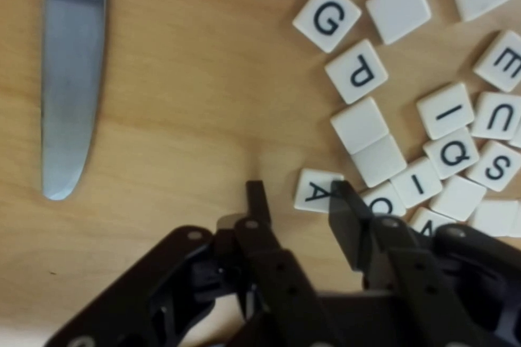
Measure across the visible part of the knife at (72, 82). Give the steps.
Actual size ~ 2.3 cm
Opposite edges: (41, 81), (101, 83)
Size in pixels = sqrt((101 - 41)**2 + (83 - 81)**2) = 60 px
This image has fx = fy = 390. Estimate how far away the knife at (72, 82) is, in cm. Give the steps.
Distance = focal length * actual size / size in pixels = 390 * 2.3 / 60 = 14.9 cm
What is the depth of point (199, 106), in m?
0.157
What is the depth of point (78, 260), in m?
0.185
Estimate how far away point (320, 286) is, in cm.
19.2
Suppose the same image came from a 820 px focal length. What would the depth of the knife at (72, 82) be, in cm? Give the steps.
Distance = focal length * actual size / size in pixels = 820 * 2.3 / 60 = 31.4 cm
